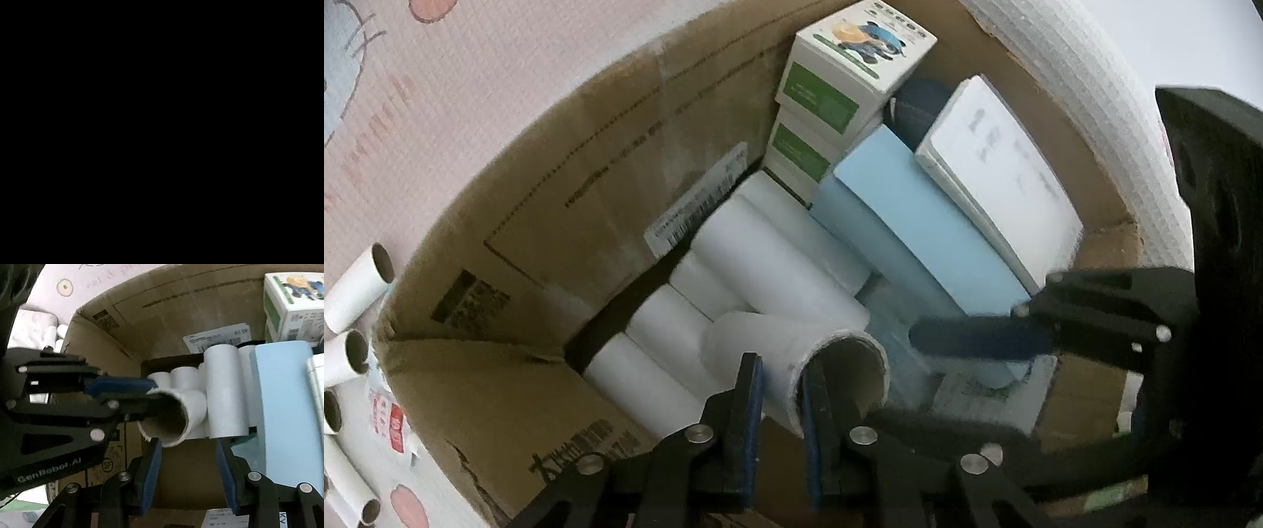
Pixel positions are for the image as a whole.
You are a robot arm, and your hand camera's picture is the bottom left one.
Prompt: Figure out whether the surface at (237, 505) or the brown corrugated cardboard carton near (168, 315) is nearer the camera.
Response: Closer: the surface at (237, 505)

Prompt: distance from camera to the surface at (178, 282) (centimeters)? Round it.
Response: Around 13 cm.

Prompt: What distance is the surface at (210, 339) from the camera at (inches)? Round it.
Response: I'd estimate 8 in.

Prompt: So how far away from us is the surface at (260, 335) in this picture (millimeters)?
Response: Around 173 mm.

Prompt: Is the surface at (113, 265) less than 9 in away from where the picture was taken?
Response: No

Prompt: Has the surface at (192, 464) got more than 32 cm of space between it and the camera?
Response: No

